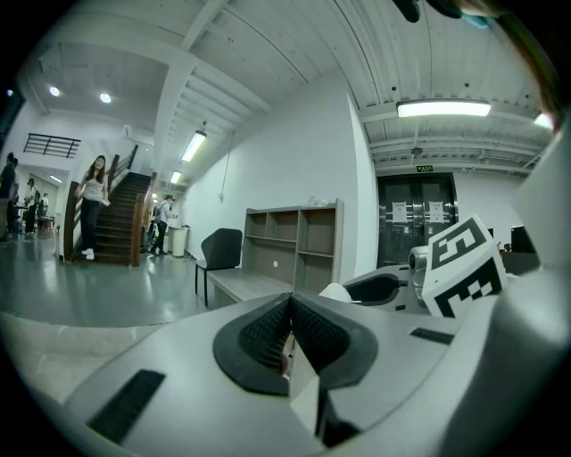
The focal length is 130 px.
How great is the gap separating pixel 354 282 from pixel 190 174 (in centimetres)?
504.0

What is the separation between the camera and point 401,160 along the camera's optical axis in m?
2.266

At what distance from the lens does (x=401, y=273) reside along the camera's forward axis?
137mm

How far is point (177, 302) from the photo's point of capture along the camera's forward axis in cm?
106.4

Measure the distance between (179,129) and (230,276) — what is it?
2830 millimetres

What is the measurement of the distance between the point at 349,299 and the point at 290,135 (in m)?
1.410

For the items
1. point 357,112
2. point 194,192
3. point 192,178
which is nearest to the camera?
point 357,112

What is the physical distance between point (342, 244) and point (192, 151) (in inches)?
114.49

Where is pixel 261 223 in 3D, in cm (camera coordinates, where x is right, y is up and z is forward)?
(-24.4, 3.9, 128.4)

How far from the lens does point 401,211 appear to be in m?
2.548

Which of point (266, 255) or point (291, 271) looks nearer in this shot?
point (291, 271)

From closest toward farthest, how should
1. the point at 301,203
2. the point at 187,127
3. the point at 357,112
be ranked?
the point at 301,203 < the point at 357,112 < the point at 187,127

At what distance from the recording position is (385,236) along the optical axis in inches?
108.24

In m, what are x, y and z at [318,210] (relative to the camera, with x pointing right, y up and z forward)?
(0.196, 0.110, 0.836)

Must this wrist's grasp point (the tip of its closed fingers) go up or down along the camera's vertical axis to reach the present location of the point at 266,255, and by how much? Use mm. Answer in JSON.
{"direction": "down", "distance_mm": 207}

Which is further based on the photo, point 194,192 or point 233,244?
point 194,192

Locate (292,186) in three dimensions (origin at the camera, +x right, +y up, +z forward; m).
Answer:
(0.042, 0.340, 1.096)

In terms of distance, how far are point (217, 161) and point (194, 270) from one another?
217.4 cm

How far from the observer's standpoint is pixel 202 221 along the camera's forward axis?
8.246ft

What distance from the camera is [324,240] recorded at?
0.885 m

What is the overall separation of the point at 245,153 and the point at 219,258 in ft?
4.590

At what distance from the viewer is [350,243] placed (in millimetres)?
772

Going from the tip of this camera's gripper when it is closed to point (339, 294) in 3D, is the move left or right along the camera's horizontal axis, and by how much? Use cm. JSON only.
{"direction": "right", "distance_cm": 6.5}

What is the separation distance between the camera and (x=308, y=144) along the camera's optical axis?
1021 millimetres

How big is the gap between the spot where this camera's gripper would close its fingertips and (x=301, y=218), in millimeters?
794

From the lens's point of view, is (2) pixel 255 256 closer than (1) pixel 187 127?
Yes

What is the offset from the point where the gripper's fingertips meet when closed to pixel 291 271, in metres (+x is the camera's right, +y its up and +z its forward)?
(0.025, -0.296, 0.921)
